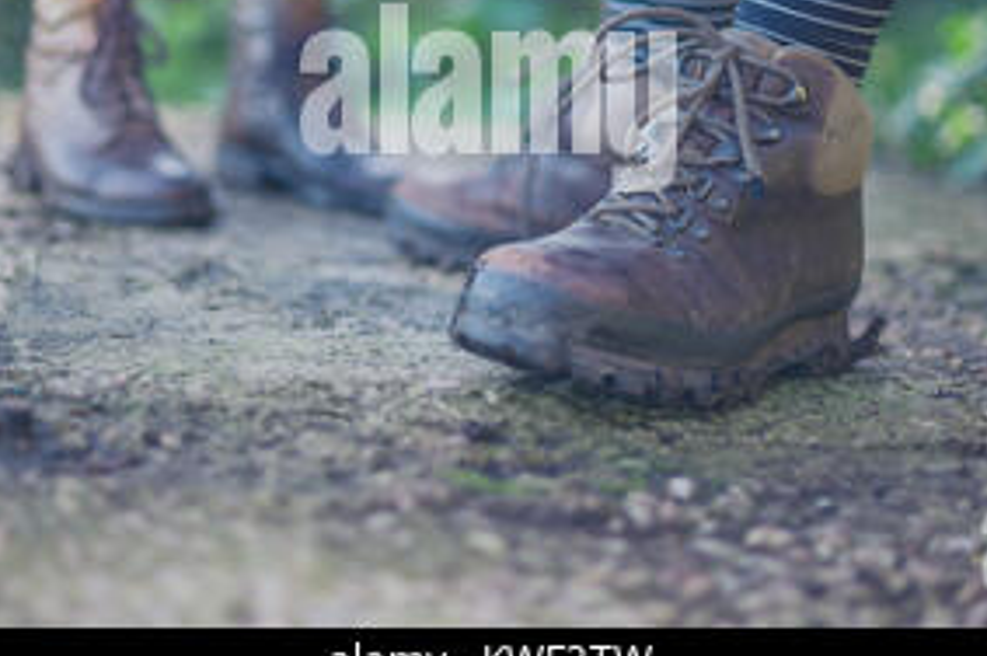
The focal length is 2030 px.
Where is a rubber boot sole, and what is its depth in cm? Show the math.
Position in the image: (660, 375)
Edge pixels: (455, 340), (870, 354)
Size in pixels = √((870 - 455)² + (354 - 340)²) = 415 px
Physical size ≈ 22.5 cm
Distance from the camera = focal length × physical size / size in pixels = 2030 × 22.5 / 415 = 110.1 cm
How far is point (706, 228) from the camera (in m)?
1.130
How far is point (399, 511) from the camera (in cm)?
97.5
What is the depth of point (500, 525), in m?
0.971
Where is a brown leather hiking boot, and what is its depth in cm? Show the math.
Position in the image: (699, 239)
Edge pixels: (538, 371), (863, 102)
Size in pixels = √((863 - 538)² + (371 - 102)²) = 422 px
Physical size ≈ 23.5 cm
Distance from the camera = focal length × physical size / size in pixels = 2030 × 23.5 / 422 = 113.0 cm
